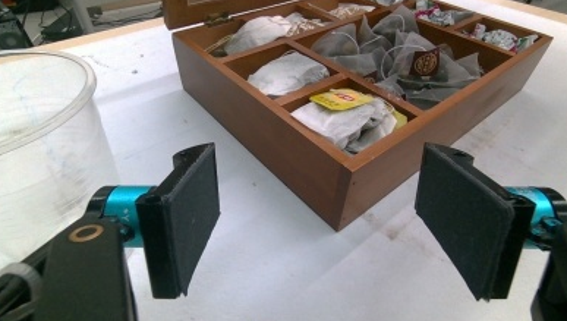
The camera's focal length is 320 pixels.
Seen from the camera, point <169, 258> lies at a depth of 7.6 cm.
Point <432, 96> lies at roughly 21.8 cm from the camera.
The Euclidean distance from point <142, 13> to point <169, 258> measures 251.1 cm.
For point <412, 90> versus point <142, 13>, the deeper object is point <142, 13>.
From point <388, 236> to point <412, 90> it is 11.0 cm.
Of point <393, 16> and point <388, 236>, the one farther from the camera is point <393, 16>.
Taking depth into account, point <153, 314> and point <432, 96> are 21.4 cm apart.
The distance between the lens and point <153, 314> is 15.1 cm.
